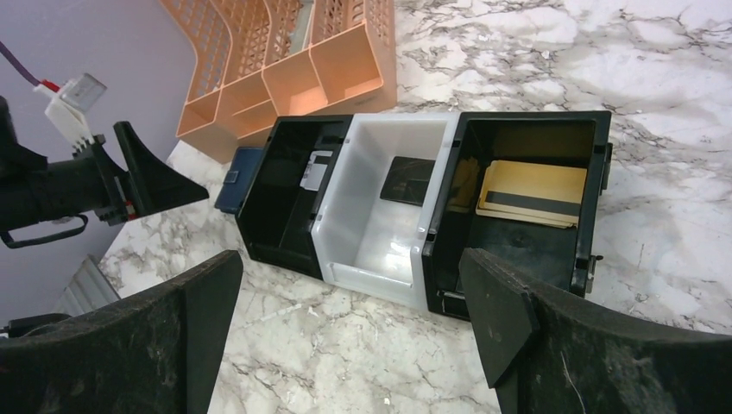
How far does the camera sit from the spot at (277, 299) (m)? A rough figure will do. Return JSON. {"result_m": 0.46}
distance from camera to the spot at (353, 235) (m)? A rough figure will do. Return JSON. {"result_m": 0.42}
Camera distance of the spot at (368, 195) (m)? A rough figure will do. Return JSON. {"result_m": 0.43}
Estimate the camera's range to the spot at (449, 61). Answer in m. A rough figure will do. Return JSON. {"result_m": 0.48}
Please tell me the depth of the spot at (154, 174) as seen from the camera. Answer in m. A rough figure will do. Return JSON. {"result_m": 0.41}
Tell me the distance between the camera and the spot at (282, 387). Answer in m. A rough figure will do. Return JSON. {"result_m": 0.41}
How much distance separates the camera from the spot at (376, 355) (m)? A rough figure will do. Return JSON. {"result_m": 0.38}
Please give distance of the spot at (282, 387) from the spot at (277, 299). Answer in m. A rough figure will do. Return JSON. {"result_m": 0.10}
